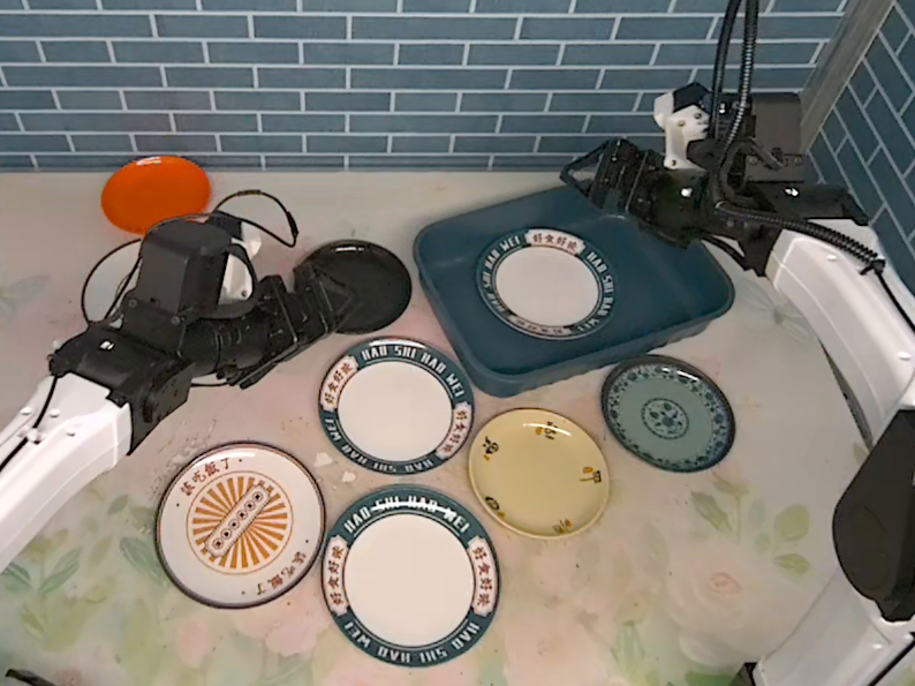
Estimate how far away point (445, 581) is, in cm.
86.1
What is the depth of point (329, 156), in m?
1.28
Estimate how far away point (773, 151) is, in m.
0.69
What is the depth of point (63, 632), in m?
0.84
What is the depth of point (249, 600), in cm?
84.3
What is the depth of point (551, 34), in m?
1.10
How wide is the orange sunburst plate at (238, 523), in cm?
17.4
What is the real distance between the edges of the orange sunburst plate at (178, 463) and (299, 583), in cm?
18.4
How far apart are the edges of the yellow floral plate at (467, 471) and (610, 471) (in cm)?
15.8
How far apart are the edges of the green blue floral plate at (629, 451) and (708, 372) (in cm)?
14.4
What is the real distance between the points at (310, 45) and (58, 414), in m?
0.71
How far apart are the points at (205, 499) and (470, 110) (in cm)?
64.3
